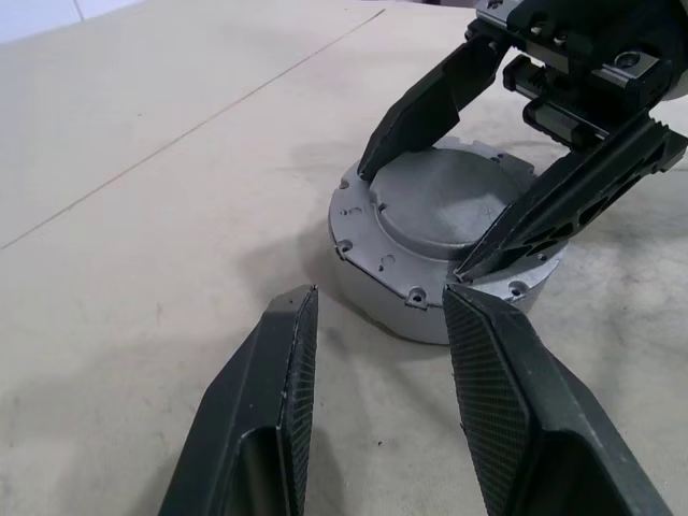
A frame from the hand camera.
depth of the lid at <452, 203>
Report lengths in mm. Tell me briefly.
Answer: 158 millimetres from the camera.
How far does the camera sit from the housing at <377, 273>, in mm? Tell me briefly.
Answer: I'd say 145 millimetres.
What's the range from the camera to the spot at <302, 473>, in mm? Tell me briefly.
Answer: The camera is 74 millimetres from the spot at <302, 473>.
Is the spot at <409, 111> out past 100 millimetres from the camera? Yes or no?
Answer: yes
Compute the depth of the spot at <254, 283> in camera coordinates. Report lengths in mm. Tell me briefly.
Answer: Somewhere near 190 millimetres.
